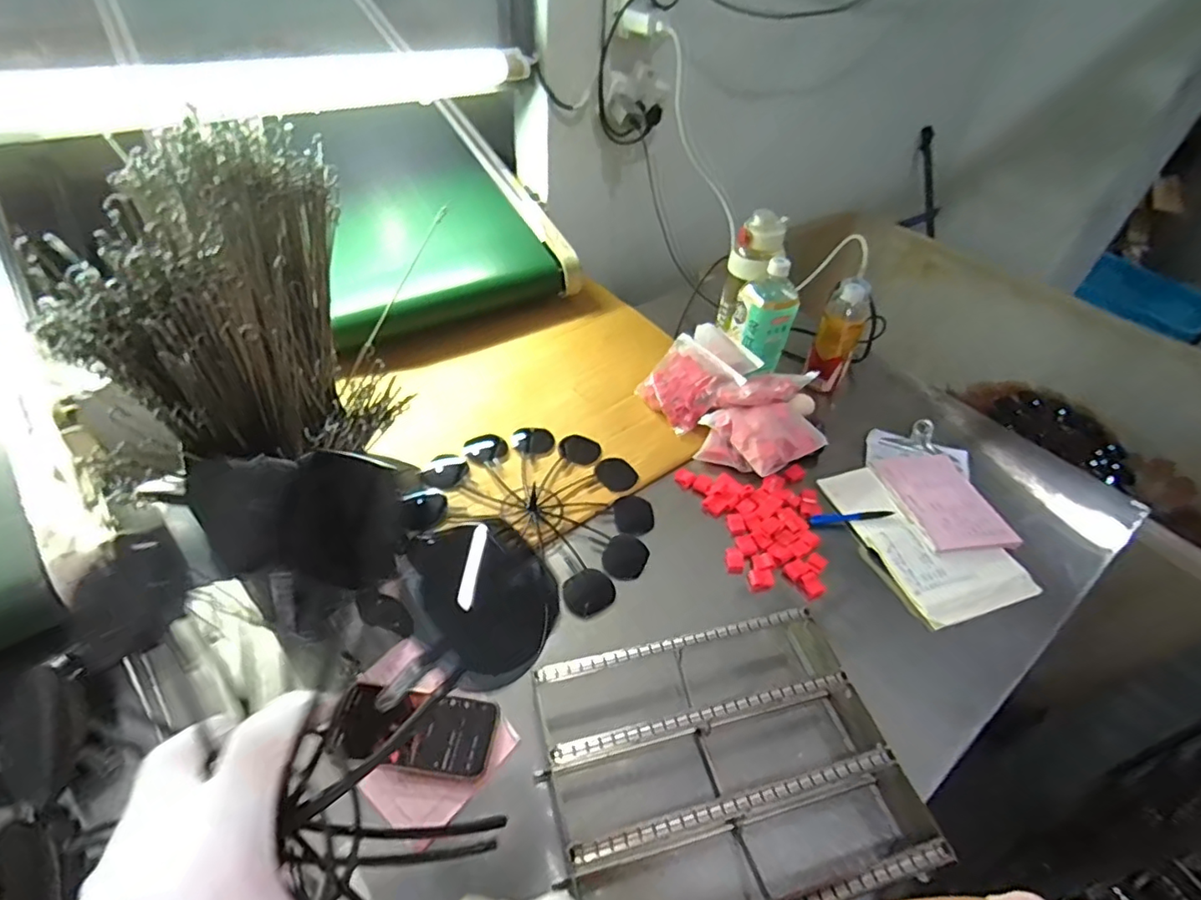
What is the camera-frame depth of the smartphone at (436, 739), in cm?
56.9
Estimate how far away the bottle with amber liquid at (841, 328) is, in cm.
96.8
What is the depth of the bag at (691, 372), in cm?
94.0
